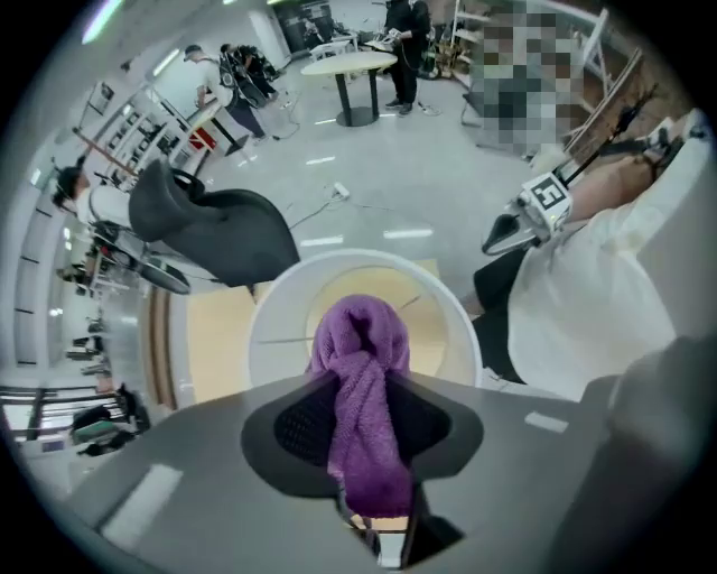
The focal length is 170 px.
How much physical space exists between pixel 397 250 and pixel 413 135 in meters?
1.47

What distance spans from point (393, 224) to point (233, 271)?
45.60 inches

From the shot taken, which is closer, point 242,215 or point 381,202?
point 242,215

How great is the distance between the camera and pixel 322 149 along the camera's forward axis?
153.2 cm

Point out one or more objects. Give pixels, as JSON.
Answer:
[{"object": "purple cloth", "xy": [359, 342]}]

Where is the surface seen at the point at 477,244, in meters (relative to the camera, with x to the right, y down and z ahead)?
(0.994, -0.339, 1.207)

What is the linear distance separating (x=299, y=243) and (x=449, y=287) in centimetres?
125.9

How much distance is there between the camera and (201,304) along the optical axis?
0.53 m

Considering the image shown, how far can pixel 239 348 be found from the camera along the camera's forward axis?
480 millimetres

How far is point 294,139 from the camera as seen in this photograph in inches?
63.95

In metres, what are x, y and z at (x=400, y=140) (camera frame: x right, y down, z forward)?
(0.461, -1.567, 1.458)

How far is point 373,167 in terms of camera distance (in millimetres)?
1419

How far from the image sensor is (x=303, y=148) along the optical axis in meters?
1.57

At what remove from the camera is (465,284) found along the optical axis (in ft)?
3.85

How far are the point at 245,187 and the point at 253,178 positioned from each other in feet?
0.46

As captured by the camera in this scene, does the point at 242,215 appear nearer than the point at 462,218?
Yes

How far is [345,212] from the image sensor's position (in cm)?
136.4

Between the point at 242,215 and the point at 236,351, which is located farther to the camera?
the point at 236,351
